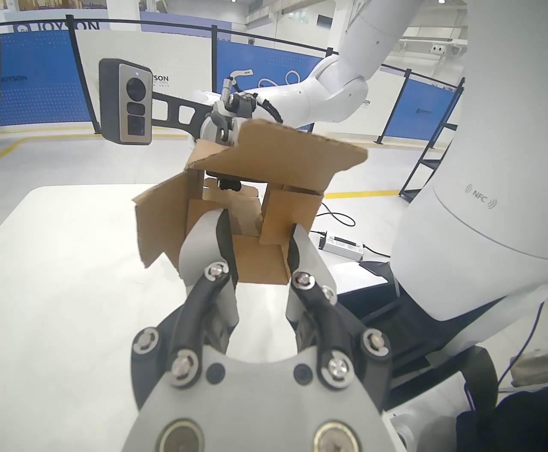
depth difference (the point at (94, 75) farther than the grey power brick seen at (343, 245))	0.74 m.
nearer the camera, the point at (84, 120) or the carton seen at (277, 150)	The carton seen at (277, 150).
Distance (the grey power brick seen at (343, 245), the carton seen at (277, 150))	1.35 m.
